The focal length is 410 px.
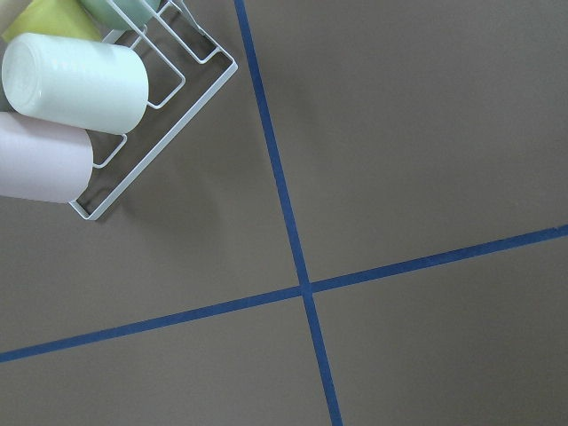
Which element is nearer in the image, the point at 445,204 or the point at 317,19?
the point at 445,204

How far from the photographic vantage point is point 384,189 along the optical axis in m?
0.393

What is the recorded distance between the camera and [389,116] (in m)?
0.398

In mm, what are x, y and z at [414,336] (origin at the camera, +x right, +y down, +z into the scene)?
(119, 111, 377)

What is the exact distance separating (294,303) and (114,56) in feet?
0.865

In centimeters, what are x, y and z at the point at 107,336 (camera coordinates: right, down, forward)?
(-18.1, 12.5, 42.4)

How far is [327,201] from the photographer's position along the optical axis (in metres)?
0.401

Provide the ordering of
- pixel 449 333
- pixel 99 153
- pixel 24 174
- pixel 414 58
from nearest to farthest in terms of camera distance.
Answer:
1. pixel 24 174
2. pixel 449 333
3. pixel 414 58
4. pixel 99 153

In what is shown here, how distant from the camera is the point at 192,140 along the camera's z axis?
16.84 inches

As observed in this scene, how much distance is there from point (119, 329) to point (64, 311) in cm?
6.5

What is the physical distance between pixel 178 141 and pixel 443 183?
0.873 feet

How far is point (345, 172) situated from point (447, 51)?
0.494 feet

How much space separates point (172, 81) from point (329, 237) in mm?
232

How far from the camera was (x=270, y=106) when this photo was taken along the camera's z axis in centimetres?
41.8

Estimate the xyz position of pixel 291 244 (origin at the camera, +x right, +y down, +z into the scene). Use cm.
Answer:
(0.7, 2.8, 40.2)

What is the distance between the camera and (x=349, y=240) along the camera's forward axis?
0.394 meters

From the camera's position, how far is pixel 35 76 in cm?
28.5

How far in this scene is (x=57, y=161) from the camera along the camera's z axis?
1.060ft

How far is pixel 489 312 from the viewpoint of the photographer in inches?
14.54

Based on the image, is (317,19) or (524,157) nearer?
(524,157)

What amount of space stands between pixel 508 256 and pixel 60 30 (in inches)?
16.40

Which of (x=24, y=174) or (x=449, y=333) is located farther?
(x=449, y=333)

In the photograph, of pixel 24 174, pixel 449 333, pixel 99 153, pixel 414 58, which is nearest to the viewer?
pixel 24 174
